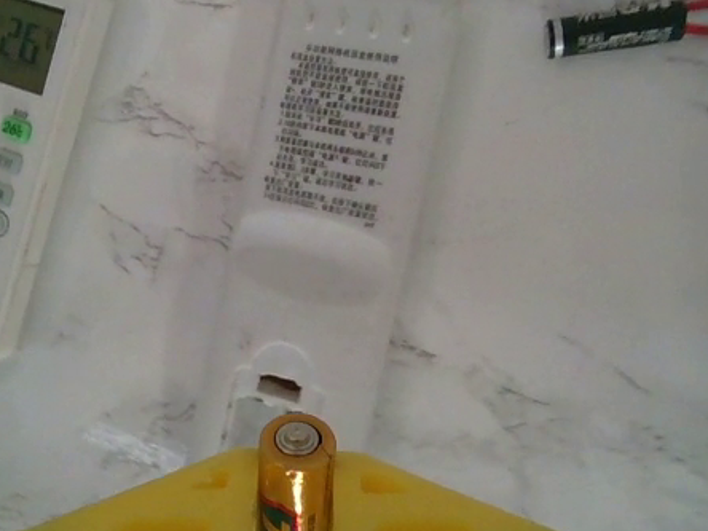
Give me the range from the camera to the spot at pixel (235,171). I need it in cm. Answer in a sentence.
I'd estimate 18.7 cm.

How far is the remote control at (332,158) from me, looking through this camera, in cm? Answer in a sentence.
It's about 16.2 cm away.

Estimate how far from the lens the spot at pixel (161,3) is. I need it in cm. Tell me briefly.
About 18.9 cm.

The spot at pixel (278,509) is how far from the camera, in cm? Tell me briefly.
Roughly 8.3 cm.

Along the viewing direction, how far away is the spot at pixel (257,429), in cm? Answer in a sentence.
It's roughly 16.8 cm from the lens.

